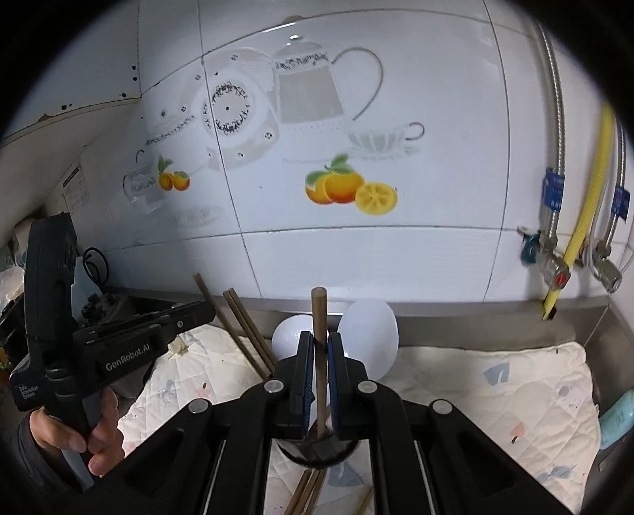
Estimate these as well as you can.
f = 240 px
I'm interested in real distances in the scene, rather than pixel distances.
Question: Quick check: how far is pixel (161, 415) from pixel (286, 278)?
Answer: ~33.1 cm

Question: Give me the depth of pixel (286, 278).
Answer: Its depth is about 33.7 cm.

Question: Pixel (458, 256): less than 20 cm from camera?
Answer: Nope

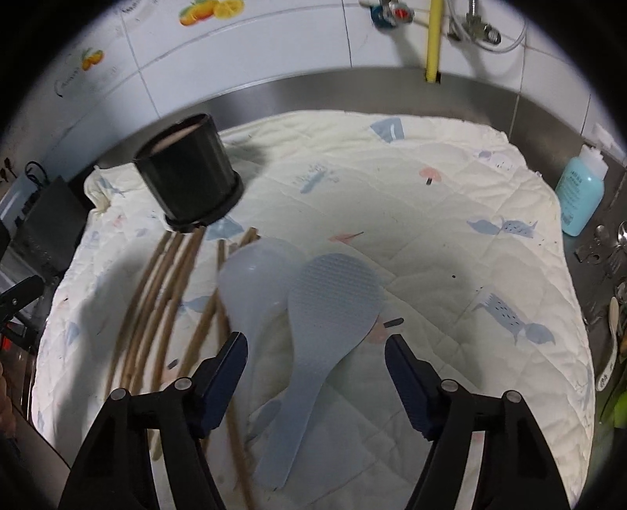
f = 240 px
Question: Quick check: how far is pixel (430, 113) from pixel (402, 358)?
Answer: ~37.7 cm

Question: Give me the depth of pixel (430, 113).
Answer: Its depth is about 28.8 cm.

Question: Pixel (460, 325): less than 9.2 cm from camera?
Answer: Nope

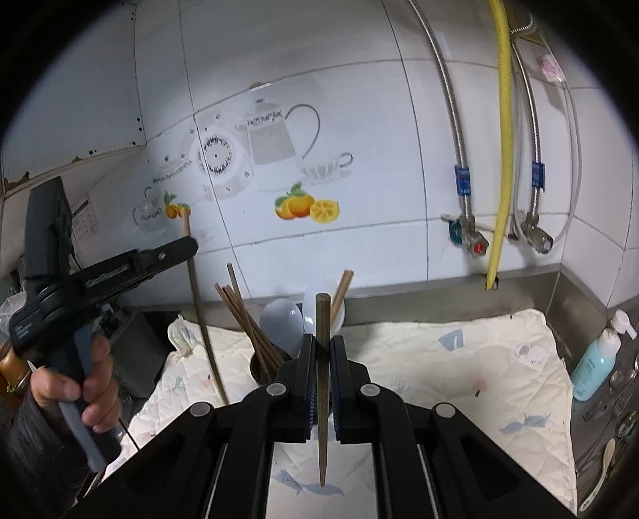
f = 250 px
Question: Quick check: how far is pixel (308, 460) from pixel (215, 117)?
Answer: ~52.8 cm

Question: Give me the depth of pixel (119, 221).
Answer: Its depth is about 41.8 cm.

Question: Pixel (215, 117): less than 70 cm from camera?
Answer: Yep

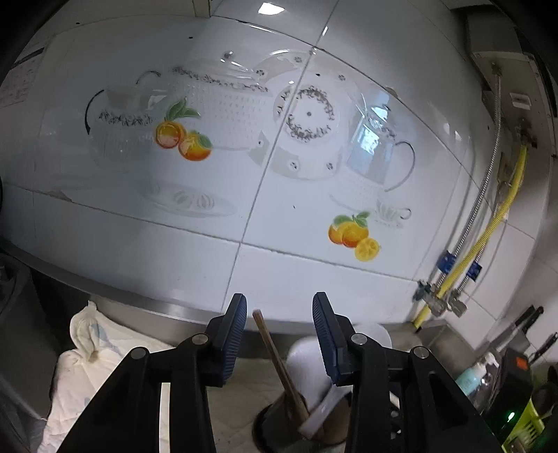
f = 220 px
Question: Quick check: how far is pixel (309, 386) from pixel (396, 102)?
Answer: ~37.8 cm

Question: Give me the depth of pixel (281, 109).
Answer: Its depth is about 19.3 cm.

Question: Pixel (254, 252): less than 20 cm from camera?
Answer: Nope

